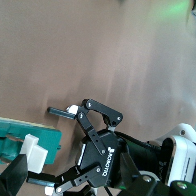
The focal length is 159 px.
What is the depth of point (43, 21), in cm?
20.4
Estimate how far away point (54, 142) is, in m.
0.201
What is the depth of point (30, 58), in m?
0.200
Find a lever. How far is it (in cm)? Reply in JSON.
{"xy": [35, 153], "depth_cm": 14.9}
